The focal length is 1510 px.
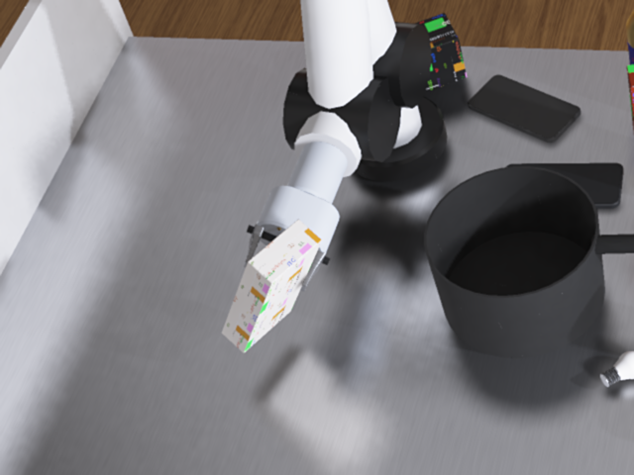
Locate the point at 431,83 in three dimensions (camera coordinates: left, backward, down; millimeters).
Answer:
(-157, -2071, -211)

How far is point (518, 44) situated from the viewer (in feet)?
11.49

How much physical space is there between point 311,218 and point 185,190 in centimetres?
34.5

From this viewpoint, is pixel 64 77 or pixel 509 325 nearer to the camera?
pixel 509 325

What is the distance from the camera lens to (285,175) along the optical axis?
2034 millimetres

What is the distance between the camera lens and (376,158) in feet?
6.10

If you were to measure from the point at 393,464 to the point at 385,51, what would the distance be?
1.669 feet

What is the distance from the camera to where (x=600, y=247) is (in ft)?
5.52

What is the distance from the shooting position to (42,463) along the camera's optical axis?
1.80 m

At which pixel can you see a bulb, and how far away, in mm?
[620, 369], 1674 mm

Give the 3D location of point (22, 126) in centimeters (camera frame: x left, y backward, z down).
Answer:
(40.0, -205.4, -15.1)

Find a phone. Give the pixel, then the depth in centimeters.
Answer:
[524,108], 200.3 centimeters

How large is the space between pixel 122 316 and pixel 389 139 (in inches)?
16.09

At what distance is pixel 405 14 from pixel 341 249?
1.84m

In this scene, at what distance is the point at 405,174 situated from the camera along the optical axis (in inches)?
77.47

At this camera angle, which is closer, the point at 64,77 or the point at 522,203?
the point at 522,203

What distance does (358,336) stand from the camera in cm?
182.1

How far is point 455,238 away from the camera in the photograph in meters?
1.83

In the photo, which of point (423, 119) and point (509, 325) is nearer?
point (509, 325)
